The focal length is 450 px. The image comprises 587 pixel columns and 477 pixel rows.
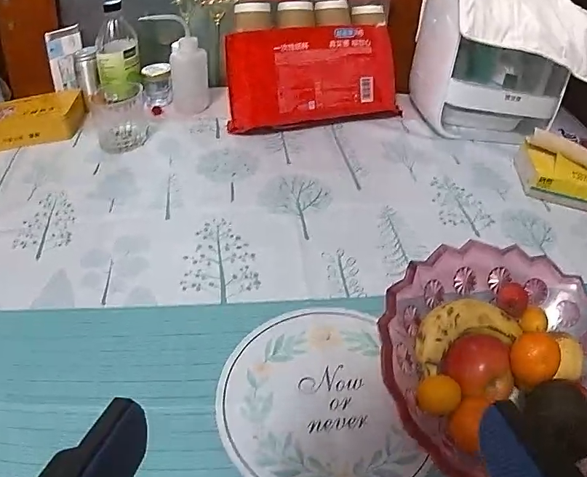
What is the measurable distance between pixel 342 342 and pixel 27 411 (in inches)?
12.18

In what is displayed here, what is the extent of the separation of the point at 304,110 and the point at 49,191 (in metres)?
0.395

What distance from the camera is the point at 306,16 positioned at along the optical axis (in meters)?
0.628

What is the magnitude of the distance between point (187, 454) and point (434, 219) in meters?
0.412

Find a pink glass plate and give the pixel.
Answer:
[456, 264]

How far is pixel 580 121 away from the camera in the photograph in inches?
106.01

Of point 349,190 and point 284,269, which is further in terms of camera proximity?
point 349,190

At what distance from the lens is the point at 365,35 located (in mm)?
659

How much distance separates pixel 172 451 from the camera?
32.8 cm

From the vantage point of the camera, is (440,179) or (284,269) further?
(440,179)

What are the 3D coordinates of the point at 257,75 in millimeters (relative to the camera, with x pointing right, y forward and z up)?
(-54, 626, 239)

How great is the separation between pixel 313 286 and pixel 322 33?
0.401 meters

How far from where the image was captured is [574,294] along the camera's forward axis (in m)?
0.405

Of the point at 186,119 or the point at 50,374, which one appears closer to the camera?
the point at 50,374

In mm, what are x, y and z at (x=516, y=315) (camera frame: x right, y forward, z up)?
(224, 404, -73)

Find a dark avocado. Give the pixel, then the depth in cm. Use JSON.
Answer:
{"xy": [558, 417], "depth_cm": 27.7}

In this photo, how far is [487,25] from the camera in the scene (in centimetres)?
55.6

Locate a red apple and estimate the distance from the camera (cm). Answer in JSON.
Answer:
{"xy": [478, 366], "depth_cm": 33.9}

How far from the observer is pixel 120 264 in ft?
1.550

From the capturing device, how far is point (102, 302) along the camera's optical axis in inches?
17.00
